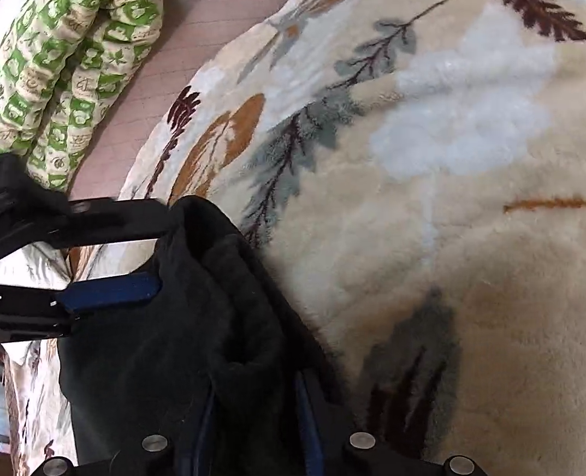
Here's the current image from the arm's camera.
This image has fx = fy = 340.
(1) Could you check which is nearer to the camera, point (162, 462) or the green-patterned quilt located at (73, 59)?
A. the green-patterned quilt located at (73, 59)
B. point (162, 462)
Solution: B.
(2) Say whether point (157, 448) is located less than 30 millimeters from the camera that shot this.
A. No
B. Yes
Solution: A.
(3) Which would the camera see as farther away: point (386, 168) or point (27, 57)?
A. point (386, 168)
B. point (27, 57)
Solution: B.
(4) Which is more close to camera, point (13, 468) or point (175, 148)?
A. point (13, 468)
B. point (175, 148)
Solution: B.
